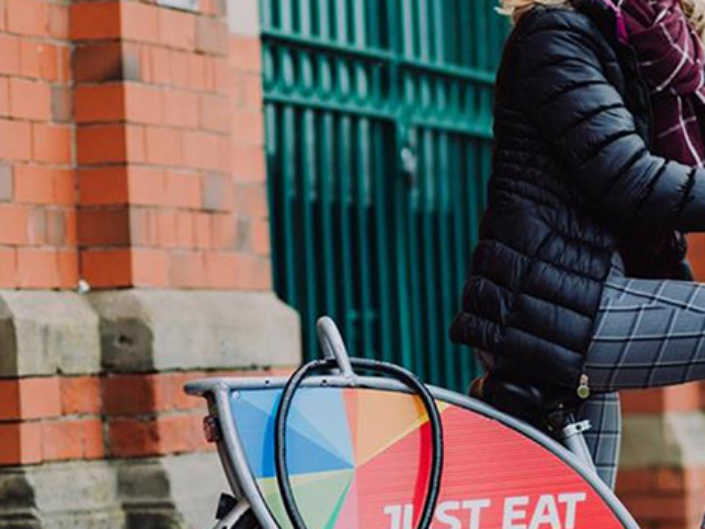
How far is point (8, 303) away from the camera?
5917mm

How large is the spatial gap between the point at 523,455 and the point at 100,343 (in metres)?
1.69

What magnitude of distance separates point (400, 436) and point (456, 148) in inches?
170

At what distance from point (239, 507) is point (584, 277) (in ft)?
2.48

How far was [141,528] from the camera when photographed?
6.15 metres

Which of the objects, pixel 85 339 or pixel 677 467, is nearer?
pixel 85 339

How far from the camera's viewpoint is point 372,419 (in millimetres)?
4647

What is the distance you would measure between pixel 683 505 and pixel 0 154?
170 inches

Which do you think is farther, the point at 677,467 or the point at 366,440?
the point at 677,467

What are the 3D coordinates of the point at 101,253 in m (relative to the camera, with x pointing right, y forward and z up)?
(-0.58, 6.25, 0.03)

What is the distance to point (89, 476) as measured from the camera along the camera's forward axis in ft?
20.0

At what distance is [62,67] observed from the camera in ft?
20.5

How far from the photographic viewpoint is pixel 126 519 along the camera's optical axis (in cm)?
616

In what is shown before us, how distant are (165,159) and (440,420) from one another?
1891mm

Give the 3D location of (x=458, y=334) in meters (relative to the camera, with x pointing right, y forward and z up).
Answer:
(0.19, 4.86, -0.13)

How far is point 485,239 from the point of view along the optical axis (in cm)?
489

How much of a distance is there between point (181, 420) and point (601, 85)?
6.19ft

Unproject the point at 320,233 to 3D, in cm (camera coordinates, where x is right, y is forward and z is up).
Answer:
(-9, 792, 9)

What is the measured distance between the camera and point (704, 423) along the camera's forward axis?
10.1 metres

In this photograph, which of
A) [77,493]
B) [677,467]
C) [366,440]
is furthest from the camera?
[677,467]

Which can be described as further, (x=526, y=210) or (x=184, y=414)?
(x=184, y=414)

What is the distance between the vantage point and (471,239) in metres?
9.06

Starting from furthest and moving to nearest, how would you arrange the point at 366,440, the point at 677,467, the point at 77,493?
1. the point at 677,467
2. the point at 77,493
3. the point at 366,440
